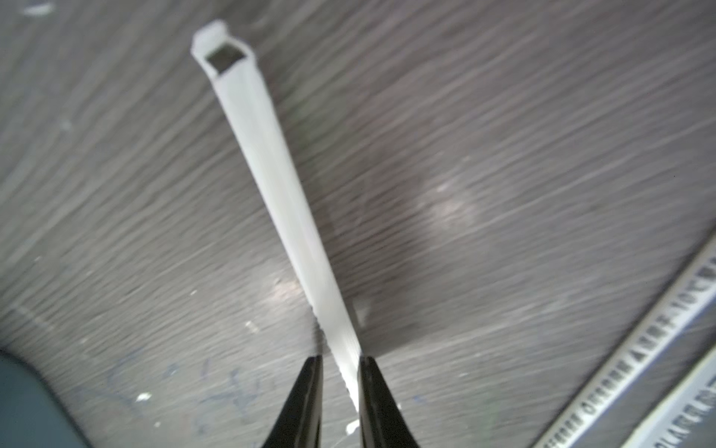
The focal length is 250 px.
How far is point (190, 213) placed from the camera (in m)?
0.08

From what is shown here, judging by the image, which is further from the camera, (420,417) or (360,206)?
(420,417)

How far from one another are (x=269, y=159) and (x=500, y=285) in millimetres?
79

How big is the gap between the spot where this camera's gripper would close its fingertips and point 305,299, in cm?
3.1

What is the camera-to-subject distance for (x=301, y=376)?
82 millimetres

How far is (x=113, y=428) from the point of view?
0.469 ft

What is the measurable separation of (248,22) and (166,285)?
85mm

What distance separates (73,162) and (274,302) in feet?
0.23

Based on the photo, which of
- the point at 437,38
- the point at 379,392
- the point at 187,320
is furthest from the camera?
the point at 187,320

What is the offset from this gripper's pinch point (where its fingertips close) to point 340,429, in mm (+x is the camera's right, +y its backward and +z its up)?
(-4, -29, -44)

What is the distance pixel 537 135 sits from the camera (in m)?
0.06

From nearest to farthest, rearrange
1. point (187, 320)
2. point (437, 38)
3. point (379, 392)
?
point (437, 38)
point (379, 392)
point (187, 320)

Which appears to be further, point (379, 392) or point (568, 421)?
point (568, 421)

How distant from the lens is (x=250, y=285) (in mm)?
89

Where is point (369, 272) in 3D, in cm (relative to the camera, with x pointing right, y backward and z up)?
(0.7, -8.2, -1.5)

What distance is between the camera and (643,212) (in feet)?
0.22

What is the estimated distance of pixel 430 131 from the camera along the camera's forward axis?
0.203 ft

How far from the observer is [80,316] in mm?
103

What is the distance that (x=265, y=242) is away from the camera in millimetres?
81

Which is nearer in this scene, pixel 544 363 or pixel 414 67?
pixel 414 67

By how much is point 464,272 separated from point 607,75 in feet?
0.18

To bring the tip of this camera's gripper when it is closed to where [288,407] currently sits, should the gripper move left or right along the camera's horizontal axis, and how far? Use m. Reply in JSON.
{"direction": "left", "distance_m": 0.017}

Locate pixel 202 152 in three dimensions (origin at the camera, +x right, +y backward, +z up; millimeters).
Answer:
(-40, -69, 19)

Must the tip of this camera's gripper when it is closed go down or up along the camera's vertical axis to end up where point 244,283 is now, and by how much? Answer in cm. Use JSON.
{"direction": "up", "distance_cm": 3.1}

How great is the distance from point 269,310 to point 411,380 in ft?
0.21

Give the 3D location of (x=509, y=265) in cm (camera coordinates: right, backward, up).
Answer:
(5.0, -7.7, -1.2)

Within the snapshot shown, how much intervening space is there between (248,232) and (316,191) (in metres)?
0.03
